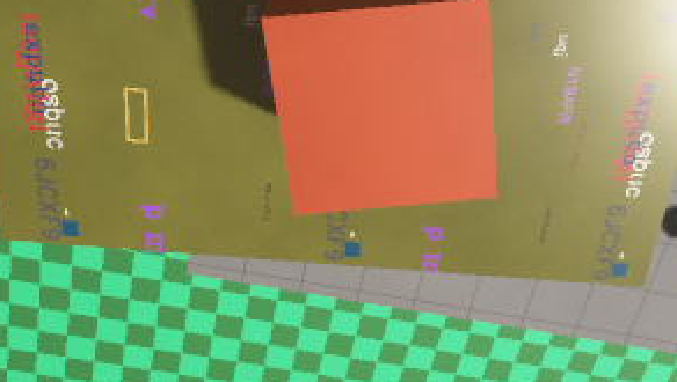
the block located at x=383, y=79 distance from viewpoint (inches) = 7.8
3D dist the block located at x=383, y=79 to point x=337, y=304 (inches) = 5.4
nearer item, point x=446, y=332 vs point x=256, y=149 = point x=256, y=149
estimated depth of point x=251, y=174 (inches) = 10.4
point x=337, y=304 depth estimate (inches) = 12.5
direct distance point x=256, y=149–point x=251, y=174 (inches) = 0.3
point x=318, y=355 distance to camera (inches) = 12.9
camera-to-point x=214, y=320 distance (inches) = 12.7
